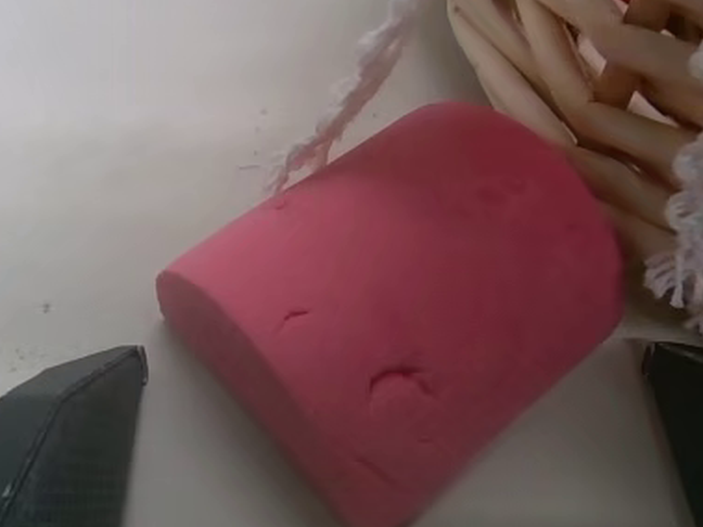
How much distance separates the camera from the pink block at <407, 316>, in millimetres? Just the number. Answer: 83
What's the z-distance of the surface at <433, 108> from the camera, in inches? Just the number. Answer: 4.0
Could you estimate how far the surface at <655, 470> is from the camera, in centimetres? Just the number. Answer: 9.7
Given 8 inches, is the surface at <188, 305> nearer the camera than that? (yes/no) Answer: Yes
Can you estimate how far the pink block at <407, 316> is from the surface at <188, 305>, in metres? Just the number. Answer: 0.029
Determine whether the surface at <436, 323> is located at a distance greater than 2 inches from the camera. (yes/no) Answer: Yes
